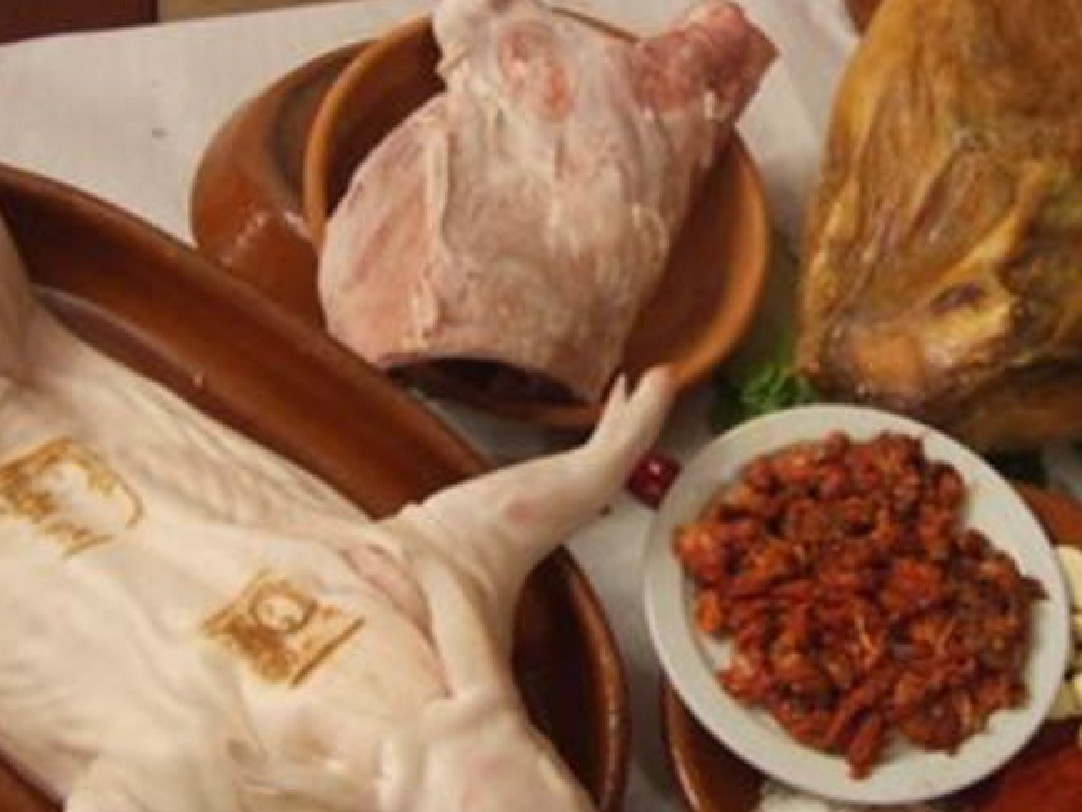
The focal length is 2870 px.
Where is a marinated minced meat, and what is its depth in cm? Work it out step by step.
Location: (861, 596)
Endpoints: (721, 496), (1012, 704)
Apparent size = sqrt((1012 - 721)^2 + (704 - 496)^2) = 358 px
Real size ≈ 16.3 cm
Distance from the camera = focal length * real size / apparent size = 2870 * 16.3 / 358 = 130.7 cm
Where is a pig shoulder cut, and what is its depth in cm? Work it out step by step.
Location: (529, 165)
Endpoints: (462, 357), (576, 22)
Apparent size = sqrt((576 - 462)^2 + (357 - 22)^2) = 354 px
Real size ≈ 17.0 cm
Distance from the camera = focal length * real size / apparent size = 2870 * 17.0 / 354 = 137.8 cm
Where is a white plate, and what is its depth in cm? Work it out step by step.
Location: (759, 724)
Endpoints: (654, 524), (1046, 712)
Apparent size = sqrt((1046 - 654)^2 + (712 - 524)^2) = 435 px
Real size ≈ 19.5 cm
Distance from the camera = focal length * real size / apparent size = 2870 * 19.5 / 435 = 128.7 cm
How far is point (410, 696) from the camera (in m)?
1.137
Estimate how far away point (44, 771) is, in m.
1.176
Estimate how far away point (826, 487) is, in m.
1.332
